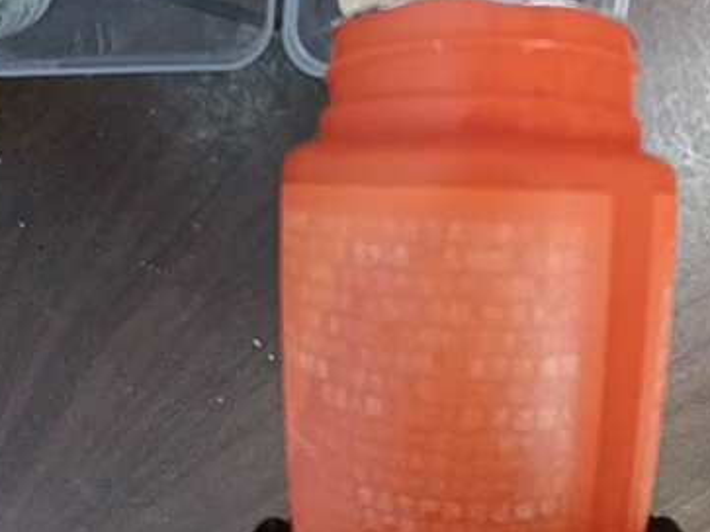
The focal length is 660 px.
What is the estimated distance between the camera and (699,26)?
120mm

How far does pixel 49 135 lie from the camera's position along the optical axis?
165 mm

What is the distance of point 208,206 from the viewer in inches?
6.54

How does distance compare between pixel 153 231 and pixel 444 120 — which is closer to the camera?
pixel 444 120

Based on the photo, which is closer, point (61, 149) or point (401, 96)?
point (401, 96)

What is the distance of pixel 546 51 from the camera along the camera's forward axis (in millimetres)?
65

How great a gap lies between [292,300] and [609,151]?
4.0cm

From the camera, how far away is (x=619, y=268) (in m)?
0.064

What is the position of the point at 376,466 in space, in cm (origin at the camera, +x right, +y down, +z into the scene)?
(0.2, 2.2, 6.9)

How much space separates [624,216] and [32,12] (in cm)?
14.2

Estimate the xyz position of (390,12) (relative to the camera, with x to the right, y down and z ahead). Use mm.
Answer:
(3, -28, 70)

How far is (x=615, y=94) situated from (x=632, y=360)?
30mm

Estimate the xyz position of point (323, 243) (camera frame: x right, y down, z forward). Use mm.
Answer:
(-3, -2, 71)

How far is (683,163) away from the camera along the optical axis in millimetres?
136

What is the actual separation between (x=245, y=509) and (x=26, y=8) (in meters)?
0.179

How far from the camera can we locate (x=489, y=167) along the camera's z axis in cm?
6.1

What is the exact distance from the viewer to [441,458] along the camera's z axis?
2.58 inches

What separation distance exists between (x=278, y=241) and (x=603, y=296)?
0.114 meters

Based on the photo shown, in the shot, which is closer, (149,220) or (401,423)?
(401,423)

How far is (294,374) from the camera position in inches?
3.12

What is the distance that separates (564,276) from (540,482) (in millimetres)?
22
